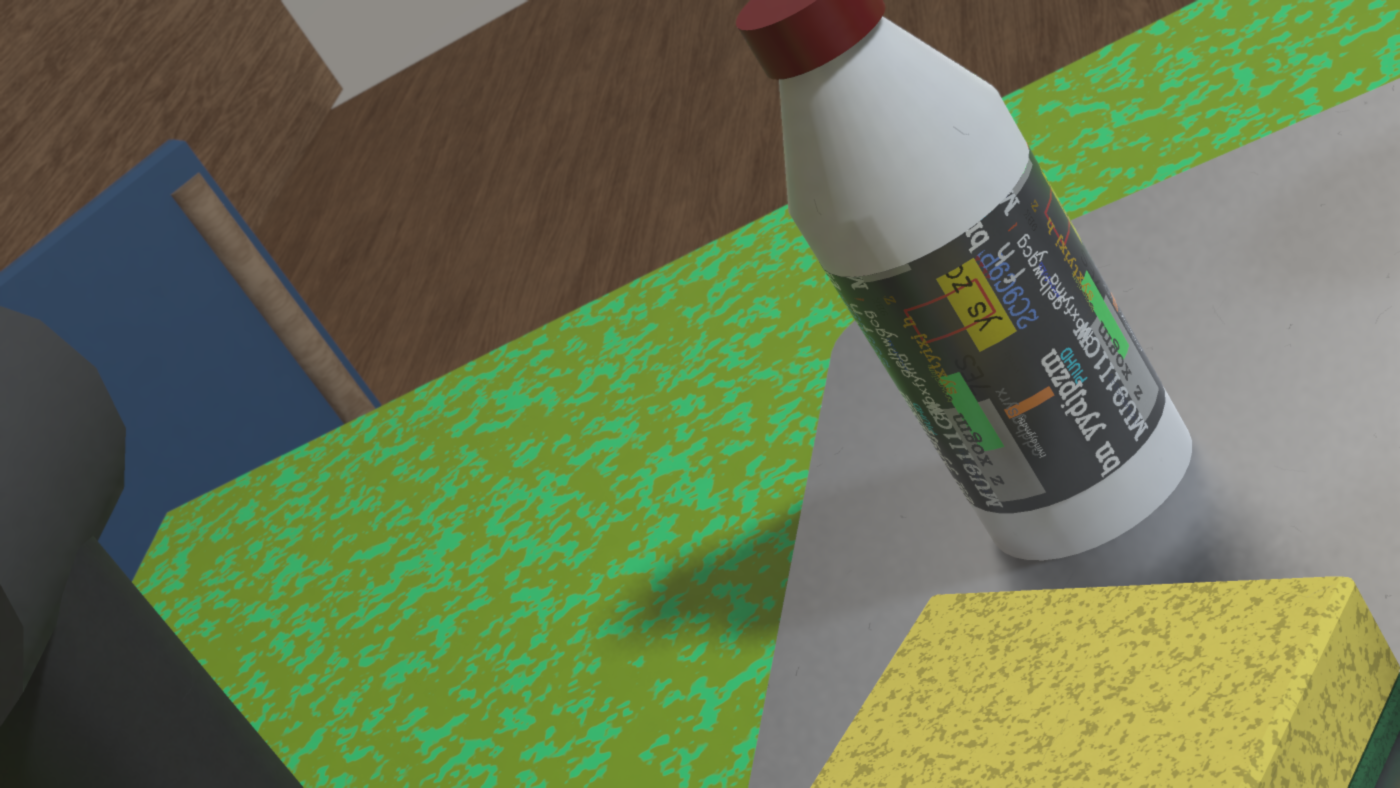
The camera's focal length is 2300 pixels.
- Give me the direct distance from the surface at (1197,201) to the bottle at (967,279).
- Estimated: 16.5 cm.
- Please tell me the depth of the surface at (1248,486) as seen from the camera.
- Looks like 51.8 cm.
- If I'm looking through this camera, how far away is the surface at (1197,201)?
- About 64.0 cm.
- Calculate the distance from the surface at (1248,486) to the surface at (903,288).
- Estimated: 9.2 cm.
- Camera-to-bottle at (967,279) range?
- 49.9 cm, roughly.
